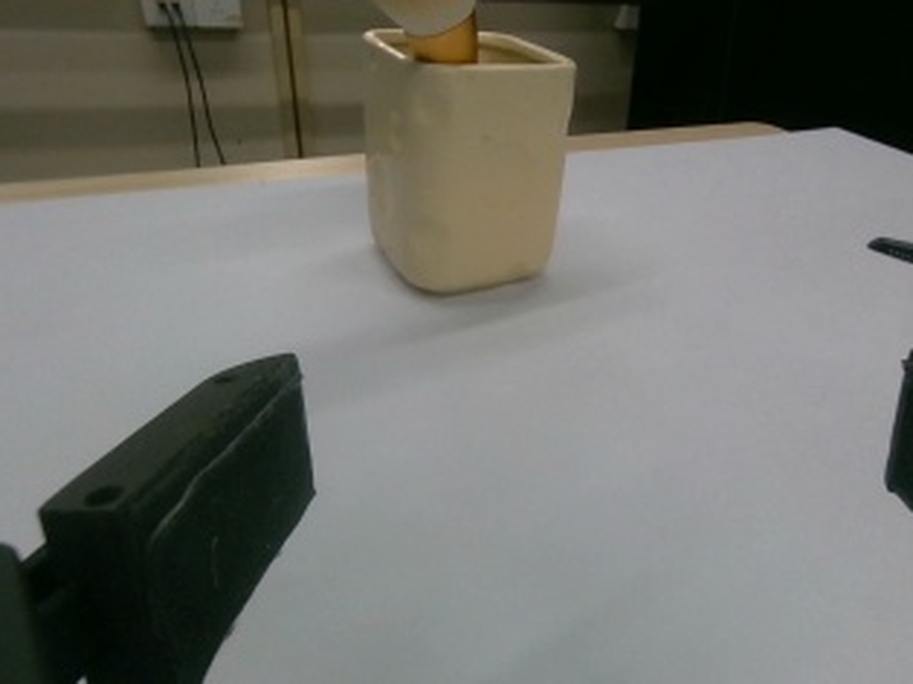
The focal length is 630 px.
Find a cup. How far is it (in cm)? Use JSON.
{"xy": [465, 123], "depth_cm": 26.2}
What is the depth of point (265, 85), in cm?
132.8
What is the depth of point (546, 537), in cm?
19.7
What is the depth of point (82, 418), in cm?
21.9
